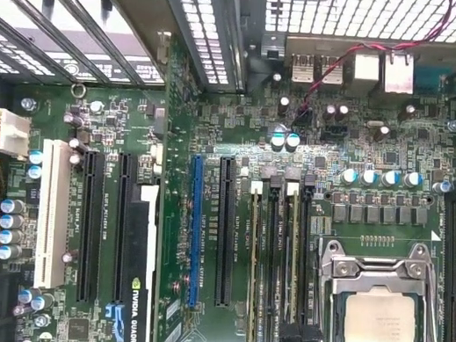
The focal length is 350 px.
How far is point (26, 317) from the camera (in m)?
0.21
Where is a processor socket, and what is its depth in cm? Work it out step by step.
Pixel: (377, 300)
Endpoints: (320, 307), (434, 307)
Apparent span = 434 - 320 = 114 px
Real span ≈ 7.2 cm
Depth = focal length × real span / apparent span = 350 × 7.2 / 114 = 22.1 cm
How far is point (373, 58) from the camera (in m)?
0.20
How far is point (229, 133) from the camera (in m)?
0.22
